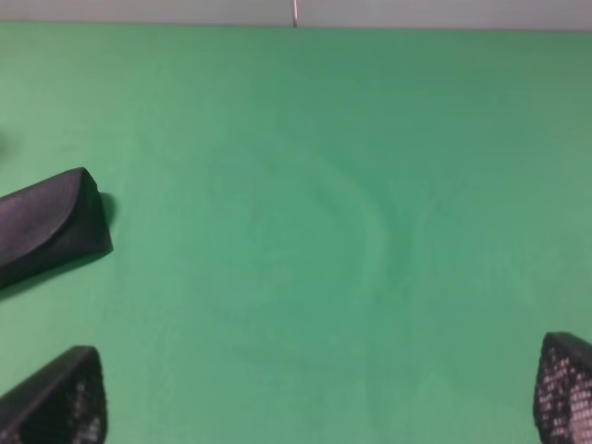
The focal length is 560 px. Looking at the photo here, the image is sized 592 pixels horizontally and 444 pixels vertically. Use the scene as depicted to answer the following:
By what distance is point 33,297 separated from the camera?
433mm

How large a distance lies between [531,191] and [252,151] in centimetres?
25.1

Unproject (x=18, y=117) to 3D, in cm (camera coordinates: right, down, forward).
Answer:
(-28.0, -10.6, 57.1)

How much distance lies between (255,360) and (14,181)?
28.8 cm

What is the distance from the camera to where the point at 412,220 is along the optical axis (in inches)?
18.51

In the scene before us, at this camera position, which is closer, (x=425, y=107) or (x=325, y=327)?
(x=325, y=327)

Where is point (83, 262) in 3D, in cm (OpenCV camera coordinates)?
(-17.1, 3.1, 45.2)

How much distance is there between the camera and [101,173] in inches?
20.35

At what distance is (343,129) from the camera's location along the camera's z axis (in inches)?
21.45

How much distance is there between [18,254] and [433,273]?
314 mm

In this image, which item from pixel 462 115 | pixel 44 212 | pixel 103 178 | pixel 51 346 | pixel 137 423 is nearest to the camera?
pixel 137 423

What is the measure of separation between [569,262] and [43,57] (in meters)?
0.573

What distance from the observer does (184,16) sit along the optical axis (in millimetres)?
669

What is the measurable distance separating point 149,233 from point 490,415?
0.291 meters

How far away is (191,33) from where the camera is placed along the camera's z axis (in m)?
0.659

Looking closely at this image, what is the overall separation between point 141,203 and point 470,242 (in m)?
0.279

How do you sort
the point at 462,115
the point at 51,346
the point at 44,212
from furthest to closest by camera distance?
the point at 462,115, the point at 44,212, the point at 51,346

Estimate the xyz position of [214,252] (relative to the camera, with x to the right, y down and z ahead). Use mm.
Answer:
(-68, 24, 454)

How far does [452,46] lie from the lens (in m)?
0.629

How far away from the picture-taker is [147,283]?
43.7 cm

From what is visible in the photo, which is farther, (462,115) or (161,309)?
(462,115)

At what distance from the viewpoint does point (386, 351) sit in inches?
15.54

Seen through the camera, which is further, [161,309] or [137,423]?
[161,309]
